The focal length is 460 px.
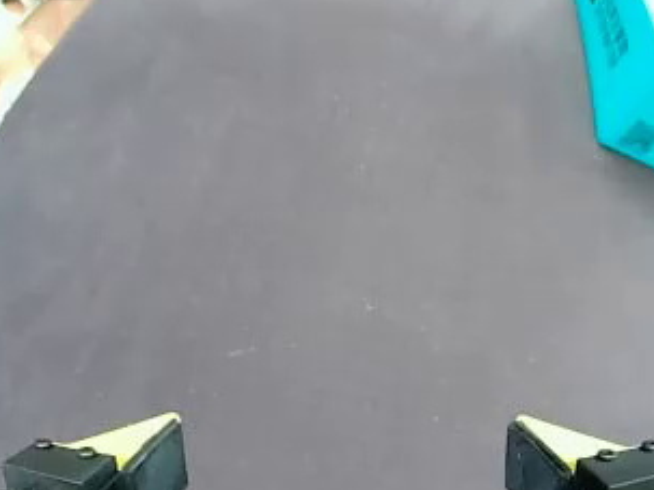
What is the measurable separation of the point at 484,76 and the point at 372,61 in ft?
0.413

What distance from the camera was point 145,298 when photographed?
1.105 feet

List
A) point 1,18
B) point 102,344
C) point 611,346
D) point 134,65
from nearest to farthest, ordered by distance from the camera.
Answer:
point 102,344, point 611,346, point 134,65, point 1,18

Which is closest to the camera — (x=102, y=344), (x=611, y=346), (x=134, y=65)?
(x=102, y=344)

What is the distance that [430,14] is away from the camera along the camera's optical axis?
1.616 ft

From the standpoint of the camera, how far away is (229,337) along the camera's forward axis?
0.330 meters

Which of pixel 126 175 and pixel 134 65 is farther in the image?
pixel 134 65

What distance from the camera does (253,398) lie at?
0.314 metres

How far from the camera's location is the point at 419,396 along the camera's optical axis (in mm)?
323

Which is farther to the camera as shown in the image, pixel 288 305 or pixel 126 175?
pixel 126 175

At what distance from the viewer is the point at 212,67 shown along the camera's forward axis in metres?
0.432

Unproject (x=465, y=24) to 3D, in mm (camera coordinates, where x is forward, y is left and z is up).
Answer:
(491, -165, 270)

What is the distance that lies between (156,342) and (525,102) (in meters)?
0.434

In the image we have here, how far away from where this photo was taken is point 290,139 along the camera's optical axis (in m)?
0.402

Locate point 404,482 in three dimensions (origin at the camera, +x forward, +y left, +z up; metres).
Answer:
(0.296, -0.055, -0.173)

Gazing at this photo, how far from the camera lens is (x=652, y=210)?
408 mm

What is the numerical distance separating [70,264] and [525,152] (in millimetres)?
437

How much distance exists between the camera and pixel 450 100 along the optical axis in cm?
43.7

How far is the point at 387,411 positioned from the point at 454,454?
62 mm

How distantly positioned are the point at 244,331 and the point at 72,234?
0.585 ft

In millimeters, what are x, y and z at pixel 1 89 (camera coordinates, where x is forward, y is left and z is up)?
(1343, 1256, 603)

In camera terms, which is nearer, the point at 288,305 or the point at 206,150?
the point at 288,305

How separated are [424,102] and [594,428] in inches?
13.64
